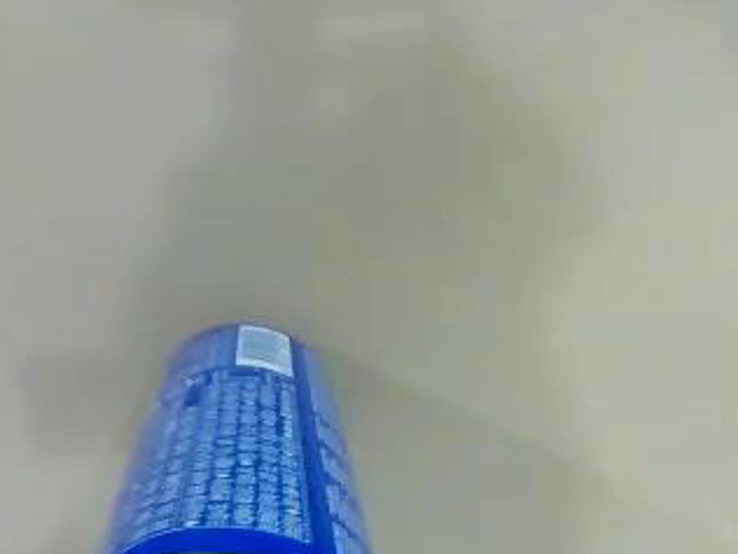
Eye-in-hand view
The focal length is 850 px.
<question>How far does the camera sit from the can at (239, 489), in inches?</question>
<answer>Roughly 4.9 inches</answer>
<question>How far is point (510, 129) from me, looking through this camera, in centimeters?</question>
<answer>Roughly 23.2 centimeters</answer>
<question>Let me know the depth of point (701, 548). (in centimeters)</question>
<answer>Roughly 26.8 centimeters</answer>
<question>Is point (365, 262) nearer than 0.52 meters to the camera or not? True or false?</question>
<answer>True</answer>
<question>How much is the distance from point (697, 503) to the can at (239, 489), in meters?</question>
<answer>Roughly 0.197 meters</answer>
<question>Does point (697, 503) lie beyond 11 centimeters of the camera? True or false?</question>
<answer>True</answer>
